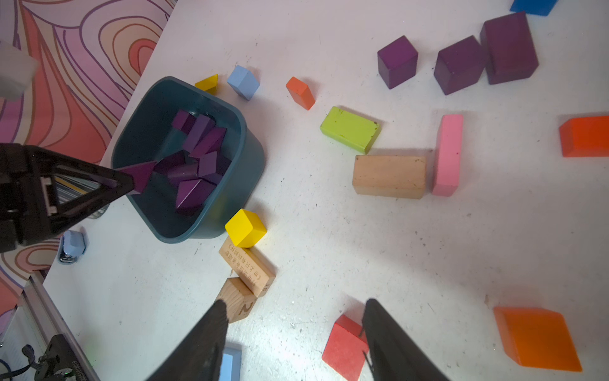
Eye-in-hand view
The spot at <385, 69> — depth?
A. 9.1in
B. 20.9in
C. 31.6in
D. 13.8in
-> A
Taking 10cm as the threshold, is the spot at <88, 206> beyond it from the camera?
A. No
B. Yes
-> B
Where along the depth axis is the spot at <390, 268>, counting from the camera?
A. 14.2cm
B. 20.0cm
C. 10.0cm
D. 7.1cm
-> B
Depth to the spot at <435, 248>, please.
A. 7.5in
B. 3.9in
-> A
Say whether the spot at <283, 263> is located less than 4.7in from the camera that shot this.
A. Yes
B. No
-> B
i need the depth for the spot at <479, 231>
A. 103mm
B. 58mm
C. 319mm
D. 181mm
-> D
